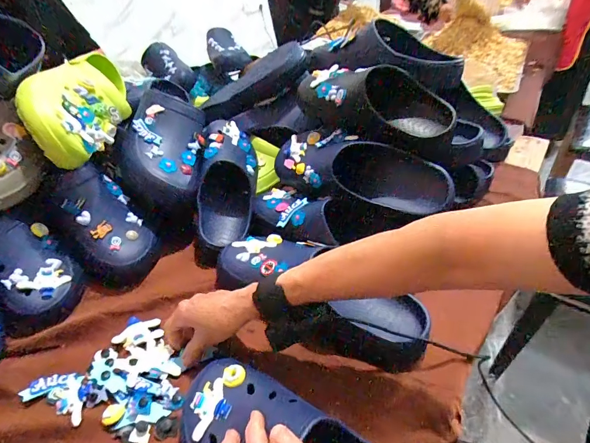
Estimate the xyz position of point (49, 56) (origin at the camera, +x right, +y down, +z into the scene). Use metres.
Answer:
(-0.710, -0.477, 1.030)

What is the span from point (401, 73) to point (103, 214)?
49.8 cm

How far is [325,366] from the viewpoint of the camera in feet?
1.479

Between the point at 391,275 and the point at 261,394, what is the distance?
17.9 cm

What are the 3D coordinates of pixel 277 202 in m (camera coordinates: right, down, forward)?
(-0.031, -0.033, 0.619)

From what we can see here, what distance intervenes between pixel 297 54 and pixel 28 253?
568mm

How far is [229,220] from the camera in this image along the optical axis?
0.605m

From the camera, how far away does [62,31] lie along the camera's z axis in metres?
1.060

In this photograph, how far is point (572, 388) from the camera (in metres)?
1.048

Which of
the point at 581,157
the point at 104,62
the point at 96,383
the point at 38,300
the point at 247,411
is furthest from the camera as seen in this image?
the point at 581,157

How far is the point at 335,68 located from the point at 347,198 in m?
0.234

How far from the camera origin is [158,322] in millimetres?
493

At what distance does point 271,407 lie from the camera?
353 millimetres

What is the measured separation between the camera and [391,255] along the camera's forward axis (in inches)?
12.60

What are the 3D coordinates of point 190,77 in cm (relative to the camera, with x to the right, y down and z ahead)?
(-29.9, -41.1, 101.7)

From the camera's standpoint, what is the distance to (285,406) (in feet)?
1.158

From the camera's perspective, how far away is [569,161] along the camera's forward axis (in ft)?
4.349

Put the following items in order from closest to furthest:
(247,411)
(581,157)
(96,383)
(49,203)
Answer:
(247,411), (96,383), (49,203), (581,157)

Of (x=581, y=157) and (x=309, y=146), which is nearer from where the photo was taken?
(x=309, y=146)

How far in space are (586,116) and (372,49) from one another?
48.48 inches

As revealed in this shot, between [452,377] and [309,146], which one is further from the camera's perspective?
[309,146]

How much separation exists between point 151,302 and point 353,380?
30.3 centimetres

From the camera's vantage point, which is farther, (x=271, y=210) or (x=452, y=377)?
(x=271, y=210)
